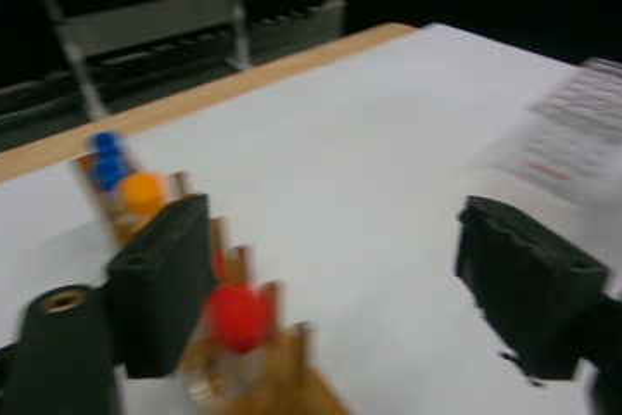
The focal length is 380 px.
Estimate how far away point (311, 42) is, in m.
2.226
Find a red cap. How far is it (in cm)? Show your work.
Pixel: (237, 313)
Endpoints: (220, 339), (254, 296)
Apparent span = sqrt((254 - 220)^2 + (339 - 296)^2) = 55 px
Real span ≈ 2.4 cm
Depth = focal length * real span / apparent span = 380 * 2.4 / 55 = 16.6 cm
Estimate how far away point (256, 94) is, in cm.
50.5
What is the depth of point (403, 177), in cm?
38.0
